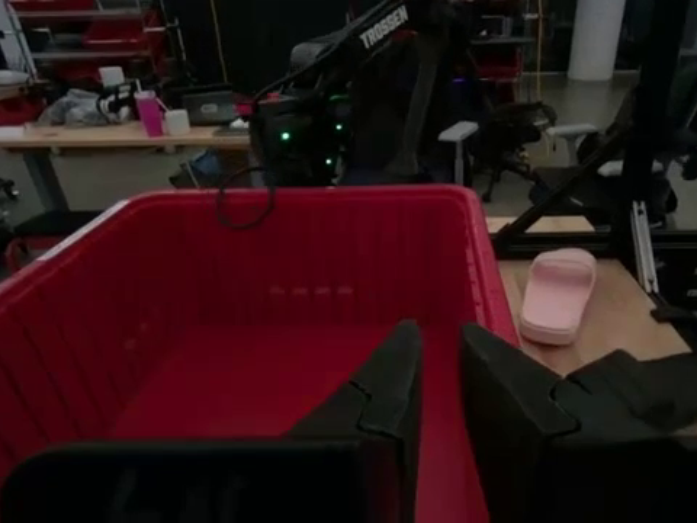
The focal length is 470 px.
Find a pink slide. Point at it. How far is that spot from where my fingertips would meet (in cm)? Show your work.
Where the fingertips would meet: pixel (442, 348), depth ≈ 11.0 cm
Pink slide: pixel (561, 282), depth ≈ 72.6 cm
Forward = object depth − fingertip depth = 72.6 − 11.0 = 61.6 cm
Right of the fingertips ≈ 24.2 cm
Down from the fingertips ≈ 0.6 cm
Total distance = √(forward² + right² + down²) = √(61.6² + 24.2² + 0.6²) = 66.2 cm
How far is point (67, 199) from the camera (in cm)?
305.9
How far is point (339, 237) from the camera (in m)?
0.450
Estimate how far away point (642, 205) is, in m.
0.774
